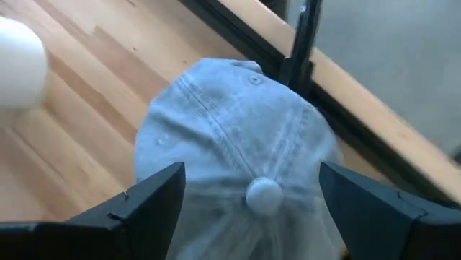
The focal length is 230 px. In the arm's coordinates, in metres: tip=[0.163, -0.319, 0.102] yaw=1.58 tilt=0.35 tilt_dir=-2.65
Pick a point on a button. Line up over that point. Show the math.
Button: at (264, 192)
Going straight down, the gripper lands at: (257, 169)
Gap right in the image ≈ 0.004 m
Gap up in the image ≈ -0.010 m
Image right, in the arm's axes = (cos(yaw), sin(yaw)) = (cos(1.58), sin(1.58)) = (-0.009, 1.000)
Image up, in the arm's axes = (-sin(yaw), cos(yaw)) = (-1.000, -0.009)
Move = gap right · image right + gap up · image up = 0.004 · (-0.009, 1.000) + (-0.010) · (-1.000, -0.009) = (0.010, 0.004) m
New position = tip + move = (0.163, -0.319) + (0.010, 0.004) = (0.173, -0.315) m
Length of the move = √(0.010² + 0.004²) = 0.011 m
Lined up before moving (within 0.02 m)? 0.011 < 0.02, so yes
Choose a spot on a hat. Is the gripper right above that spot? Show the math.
Hat: at (229, 123)
Going straight down, the gripper lands at: (257, 169)
Gap right in the image ≈ -0.016 m
Gap up in the image ≈ 0.022 m
Image right, in the arm's axes = (cos(yaw), sin(yaw)) = (cos(1.58), sin(1.58)) = (-0.009, 1.000)
Image up, in the arm's axes = (-sin(yaw), cos(yaw)) = (-1.000, -0.009)
Move = gap right · image right + gap up · image up = -0.016 · (-0.009, 1.000) + 0.022 · (-1.000, -0.009) = (-0.022, -0.016) m
New position = tip + move = (0.163, -0.319) + (-0.022, -0.016) = (0.141, -0.335) m
Length of the move = √((-0.022)² + (-0.016)²) = 0.027 m
Lined up (within 0.02 m)? 0.027 ≥ 0.02, so no
